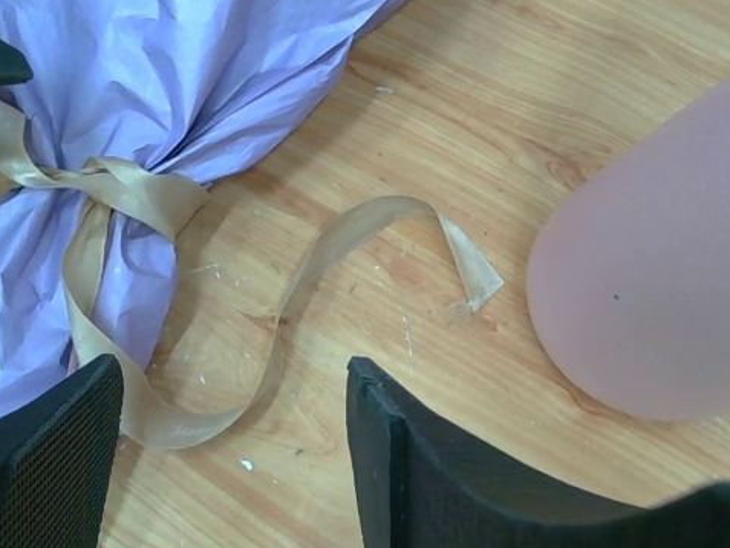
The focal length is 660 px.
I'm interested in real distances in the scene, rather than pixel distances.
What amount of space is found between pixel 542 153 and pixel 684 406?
0.15m

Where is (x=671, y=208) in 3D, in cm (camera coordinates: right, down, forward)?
(10.1, -2.2, 24.0)

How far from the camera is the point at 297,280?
1.108 ft

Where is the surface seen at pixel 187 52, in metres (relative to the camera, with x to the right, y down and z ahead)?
(-0.078, -0.097, 0.281)

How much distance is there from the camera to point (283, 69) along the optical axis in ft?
1.03

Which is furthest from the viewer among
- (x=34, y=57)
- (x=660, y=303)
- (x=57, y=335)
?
(x=34, y=57)

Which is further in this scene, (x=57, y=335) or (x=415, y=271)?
(x=415, y=271)

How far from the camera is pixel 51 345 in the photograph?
272mm

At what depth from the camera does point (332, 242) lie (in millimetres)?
347

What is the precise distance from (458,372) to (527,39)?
0.20 meters

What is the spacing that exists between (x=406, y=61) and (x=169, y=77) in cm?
15.1

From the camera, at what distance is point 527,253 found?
36.3 cm

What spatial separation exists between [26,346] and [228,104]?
5.71 inches

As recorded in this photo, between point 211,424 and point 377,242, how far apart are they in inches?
4.99

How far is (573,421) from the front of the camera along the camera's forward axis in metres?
0.34

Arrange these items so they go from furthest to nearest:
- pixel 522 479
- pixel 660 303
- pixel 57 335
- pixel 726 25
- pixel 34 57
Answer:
1. pixel 726 25
2. pixel 34 57
3. pixel 57 335
4. pixel 660 303
5. pixel 522 479

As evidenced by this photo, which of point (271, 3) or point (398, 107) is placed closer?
point (271, 3)

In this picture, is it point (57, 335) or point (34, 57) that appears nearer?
point (57, 335)

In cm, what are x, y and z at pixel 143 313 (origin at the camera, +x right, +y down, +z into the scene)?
(-10.0, 1.8, 28.5)

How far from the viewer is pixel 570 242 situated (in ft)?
0.99

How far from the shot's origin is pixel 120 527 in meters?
0.29

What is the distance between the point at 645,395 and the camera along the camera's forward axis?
298 mm

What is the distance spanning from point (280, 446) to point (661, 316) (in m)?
0.17
